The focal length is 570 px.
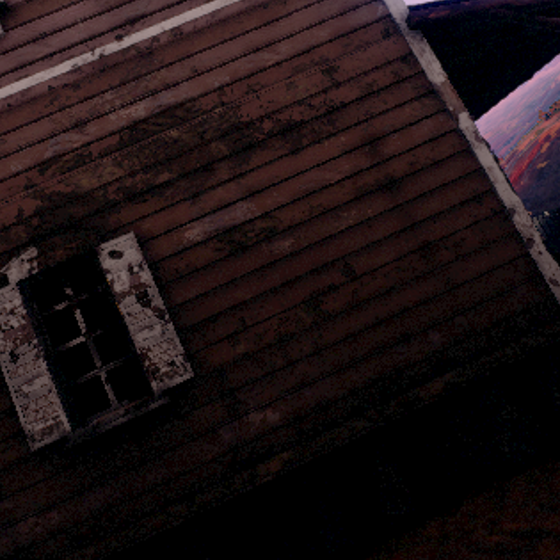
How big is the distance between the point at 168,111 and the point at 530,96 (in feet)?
260

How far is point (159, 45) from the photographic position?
5193 millimetres

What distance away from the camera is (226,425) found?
4.98 m

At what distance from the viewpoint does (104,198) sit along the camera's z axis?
5005 millimetres

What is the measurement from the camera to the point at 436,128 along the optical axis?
5.46m

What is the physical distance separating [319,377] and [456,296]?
142cm

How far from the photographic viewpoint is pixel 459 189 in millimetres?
5425

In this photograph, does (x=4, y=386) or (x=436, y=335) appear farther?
(x=436, y=335)

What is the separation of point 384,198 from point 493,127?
79.8m

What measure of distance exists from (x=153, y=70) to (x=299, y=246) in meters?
2.18

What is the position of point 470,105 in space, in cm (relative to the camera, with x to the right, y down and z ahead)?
(277, -262, 864)

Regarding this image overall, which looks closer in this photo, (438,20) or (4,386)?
(4,386)

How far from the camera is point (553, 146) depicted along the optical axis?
2201cm

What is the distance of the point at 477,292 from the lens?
5.35m

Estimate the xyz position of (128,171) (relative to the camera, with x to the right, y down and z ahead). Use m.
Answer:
(-1.40, -1.01, 5.04)

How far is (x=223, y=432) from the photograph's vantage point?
4.97 meters

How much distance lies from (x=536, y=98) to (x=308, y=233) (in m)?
74.5

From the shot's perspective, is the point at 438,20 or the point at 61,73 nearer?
the point at 61,73

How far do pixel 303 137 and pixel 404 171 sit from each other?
98 centimetres

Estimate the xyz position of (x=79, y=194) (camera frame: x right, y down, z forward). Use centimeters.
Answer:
(-185, -79, 497)

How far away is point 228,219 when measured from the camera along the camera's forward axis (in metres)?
5.13
